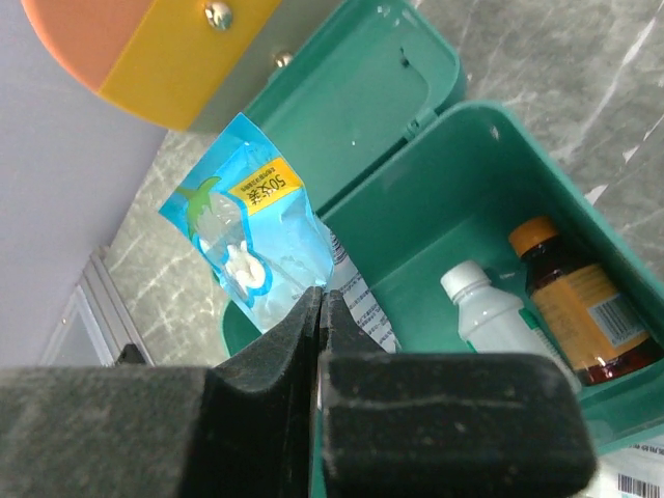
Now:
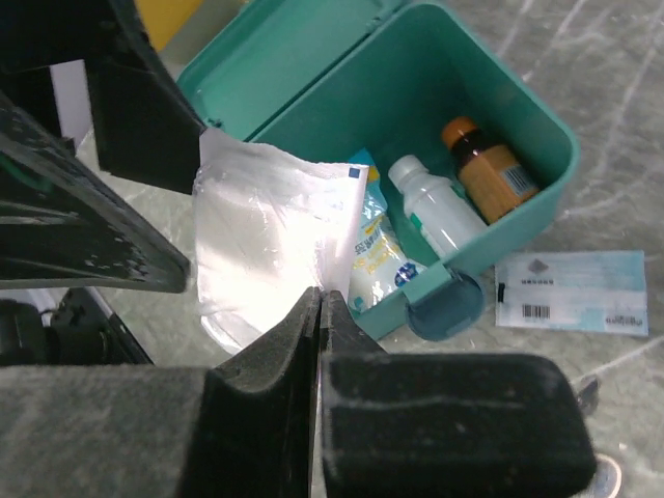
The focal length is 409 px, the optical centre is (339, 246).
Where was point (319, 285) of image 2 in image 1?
moved
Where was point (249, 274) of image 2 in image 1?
out of view
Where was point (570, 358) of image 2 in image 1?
out of view
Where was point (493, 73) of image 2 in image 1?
[579, 210]
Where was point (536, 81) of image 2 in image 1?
[648, 159]
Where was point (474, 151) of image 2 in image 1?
[555, 271]
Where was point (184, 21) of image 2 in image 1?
[215, 92]
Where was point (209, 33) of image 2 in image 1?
[244, 99]
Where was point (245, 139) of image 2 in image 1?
hidden
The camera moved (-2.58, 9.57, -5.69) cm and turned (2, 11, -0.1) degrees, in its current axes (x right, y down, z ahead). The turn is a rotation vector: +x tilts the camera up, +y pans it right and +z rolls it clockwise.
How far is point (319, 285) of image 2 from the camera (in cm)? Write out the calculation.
Match in image 1: it moved, so can't triangulate
Depth by eye ≈ 14.5 cm
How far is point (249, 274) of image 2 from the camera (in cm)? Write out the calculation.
Match in image 1: out of view, so can't triangulate
Depth by eye ≈ 16.3 cm
